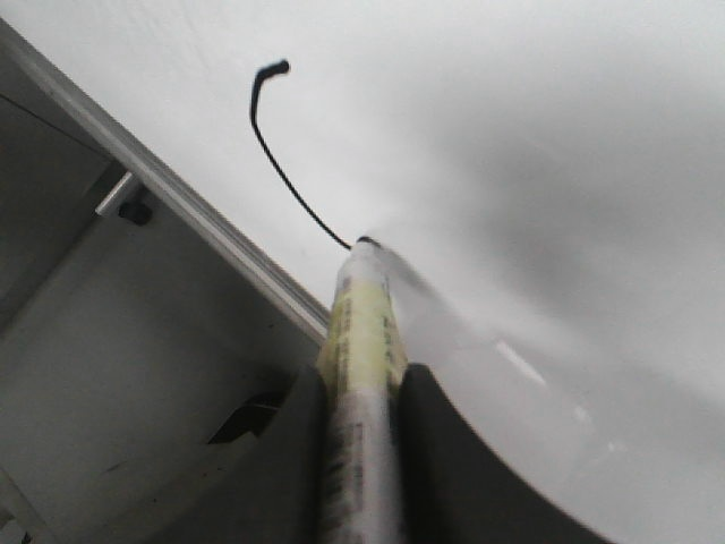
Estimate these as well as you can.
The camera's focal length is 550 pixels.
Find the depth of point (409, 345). 19.7 centimetres, roughly.
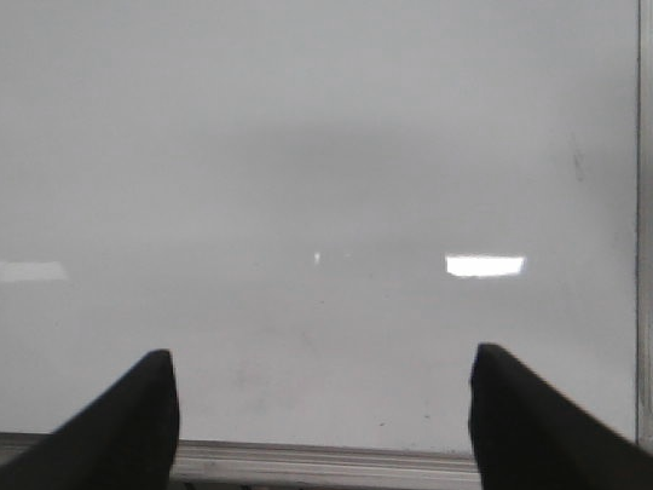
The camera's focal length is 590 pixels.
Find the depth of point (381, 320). 28.4 centimetres, roughly.
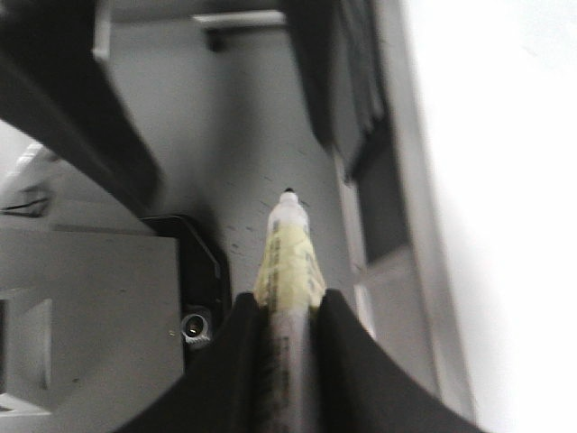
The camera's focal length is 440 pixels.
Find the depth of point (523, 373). 23.4 centimetres, roughly.
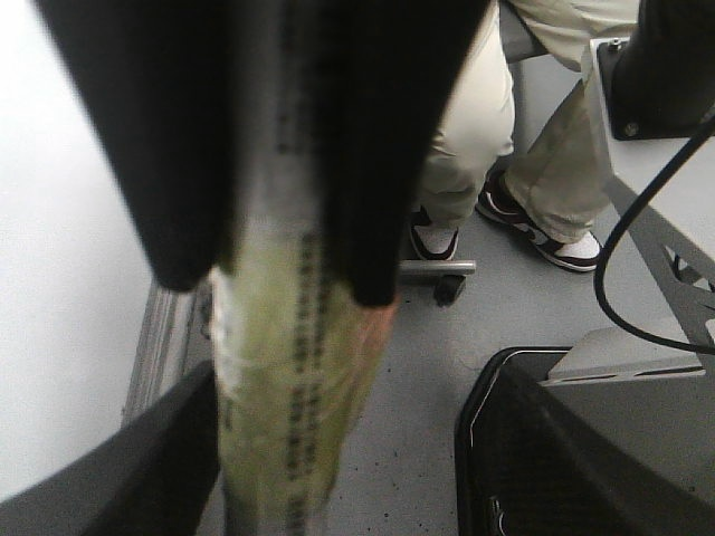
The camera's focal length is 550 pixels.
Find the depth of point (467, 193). 76.2 centimetres, roughly.
